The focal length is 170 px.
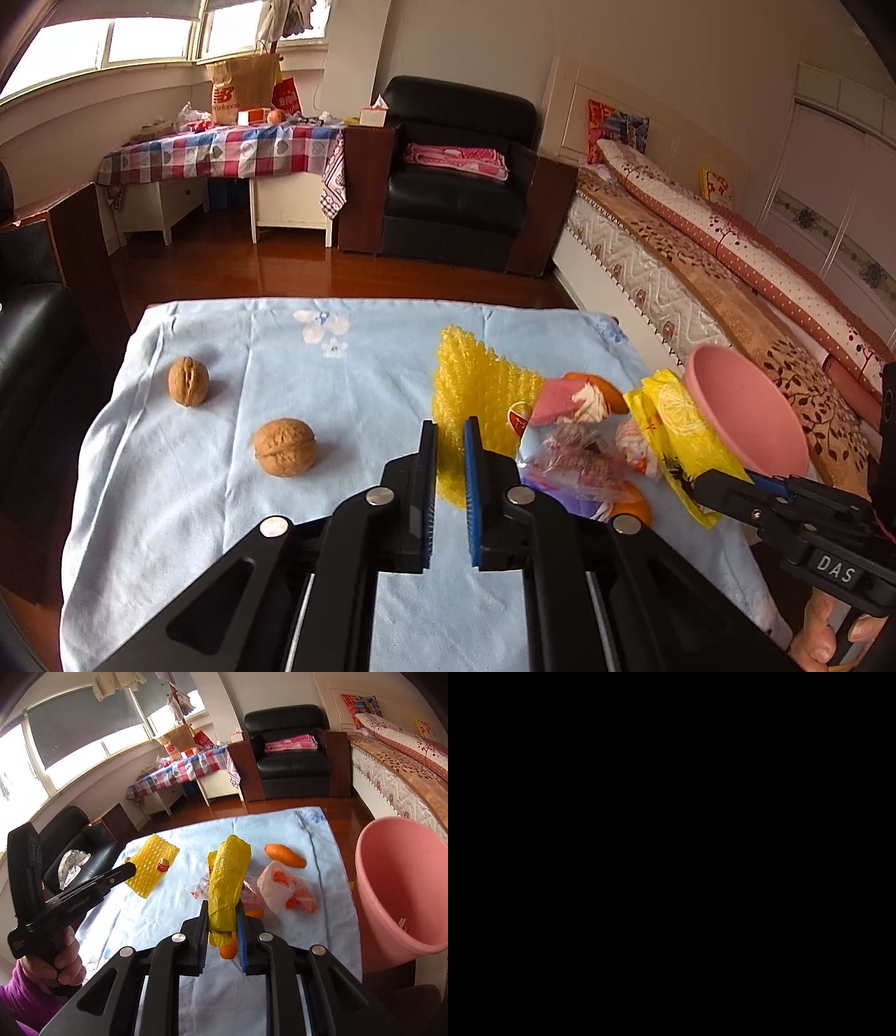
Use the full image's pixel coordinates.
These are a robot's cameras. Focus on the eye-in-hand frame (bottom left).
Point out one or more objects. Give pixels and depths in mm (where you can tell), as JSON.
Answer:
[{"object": "small red-white cap", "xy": [163, 866], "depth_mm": 203}, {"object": "pink bin", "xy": [398, 893]}, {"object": "yellow lemon-print wrapper", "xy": [228, 879], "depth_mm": 125}]

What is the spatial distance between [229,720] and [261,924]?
201.8 centimetres

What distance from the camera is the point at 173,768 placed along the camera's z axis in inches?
54.25

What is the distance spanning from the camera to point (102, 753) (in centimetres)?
131.7

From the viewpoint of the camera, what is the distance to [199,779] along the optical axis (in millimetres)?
1470

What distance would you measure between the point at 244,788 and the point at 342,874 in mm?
1321

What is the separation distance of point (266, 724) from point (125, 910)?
180.1 centimetres

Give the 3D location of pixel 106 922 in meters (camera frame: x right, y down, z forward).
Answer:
(-0.240, 0.124, 0.283)

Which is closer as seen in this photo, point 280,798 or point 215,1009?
point 215,1009

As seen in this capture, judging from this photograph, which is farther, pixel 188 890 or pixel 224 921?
pixel 188 890

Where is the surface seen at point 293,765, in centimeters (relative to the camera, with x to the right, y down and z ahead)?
(51.6, -70.5, 103.5)

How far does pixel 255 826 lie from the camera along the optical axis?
0.315 metres

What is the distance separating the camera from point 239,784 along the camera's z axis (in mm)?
1341

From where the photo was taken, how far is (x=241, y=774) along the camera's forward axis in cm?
124.5

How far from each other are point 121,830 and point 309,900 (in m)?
1.158

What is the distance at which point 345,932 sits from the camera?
137 millimetres

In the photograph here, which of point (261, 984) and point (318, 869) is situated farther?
point (318, 869)

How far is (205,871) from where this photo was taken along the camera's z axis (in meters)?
0.291
